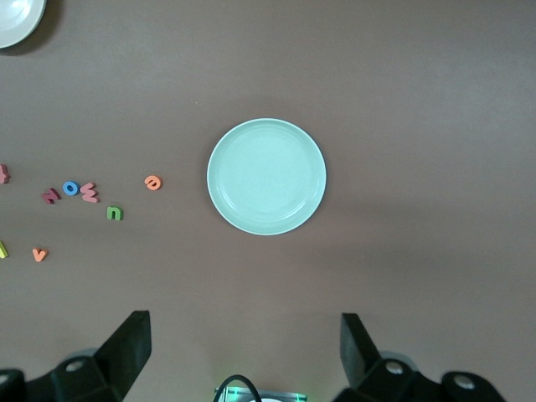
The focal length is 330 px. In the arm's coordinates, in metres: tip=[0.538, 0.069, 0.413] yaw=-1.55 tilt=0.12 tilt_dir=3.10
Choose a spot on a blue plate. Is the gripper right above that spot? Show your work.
Blue plate: at (266, 167)
Spot straight below the gripper: (262, 182)
Gap right in the picture ≈ 0.007 m
Gap up in the picture ≈ 0.027 m
Picture right, in the arm's axes = (cos(yaw), sin(yaw)) = (cos(-1.55), sin(-1.55)) = (0.021, -1.000)
Picture up, in the arm's axes = (-sin(yaw), cos(yaw)) = (1.000, 0.021)
Move = gap right × picture right + gap up × picture up = 0.007 × (0.021, -1.000) + 0.027 × (1.000, 0.021) = (0.027, -0.006) m
Target = tip + move = (0.538, 0.069) + (0.027, -0.006) = (0.565, 0.063) m
Length of the move = √(0.027² + (-0.006)²) = 0.028 m
Lined up (within 0.02 m)? 0.028 ≥ 0.02, so no
